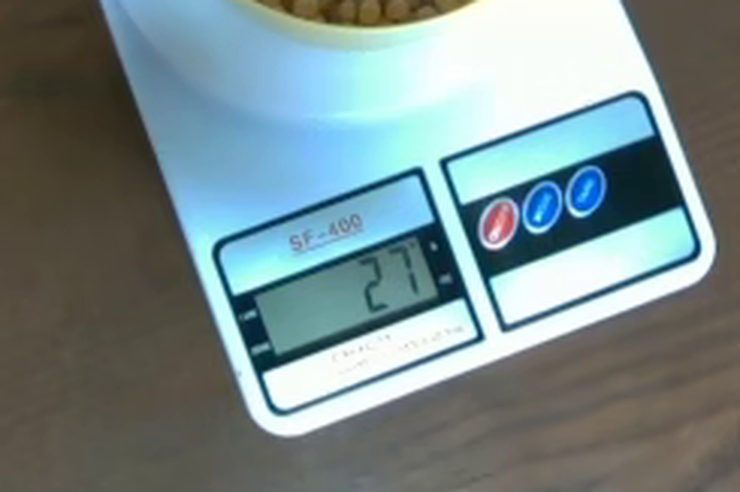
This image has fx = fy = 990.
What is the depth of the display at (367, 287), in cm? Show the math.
Physical span ≈ 5.1 cm
Opposite edges: (267, 324), (428, 265)
Span in the image = √((428 - 267)² + (324 - 265)²) = 171 px
Depth = focal length × physical span / span in the image = 990 × 5.1 / 171 = 29.5 cm
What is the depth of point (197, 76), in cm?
27.9
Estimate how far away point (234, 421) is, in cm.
30.4
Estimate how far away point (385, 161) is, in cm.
29.5
